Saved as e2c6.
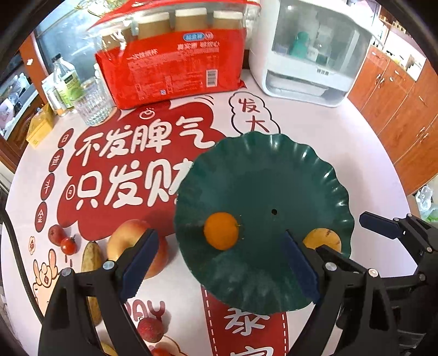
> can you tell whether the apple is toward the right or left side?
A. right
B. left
B.
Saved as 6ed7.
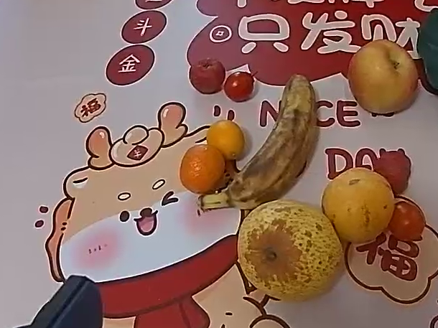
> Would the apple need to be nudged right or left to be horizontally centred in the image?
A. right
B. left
B.
